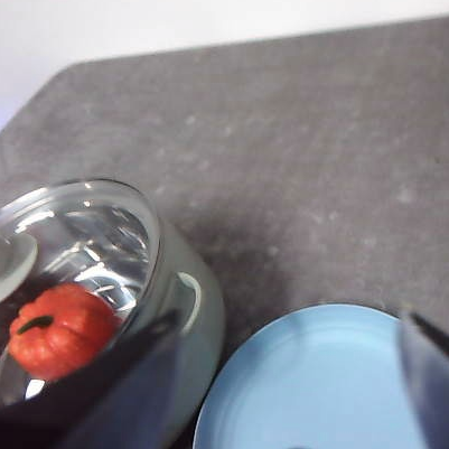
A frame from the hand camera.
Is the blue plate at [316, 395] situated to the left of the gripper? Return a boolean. False
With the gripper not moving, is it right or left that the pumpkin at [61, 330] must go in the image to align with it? right
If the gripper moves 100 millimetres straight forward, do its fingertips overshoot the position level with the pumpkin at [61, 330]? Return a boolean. False
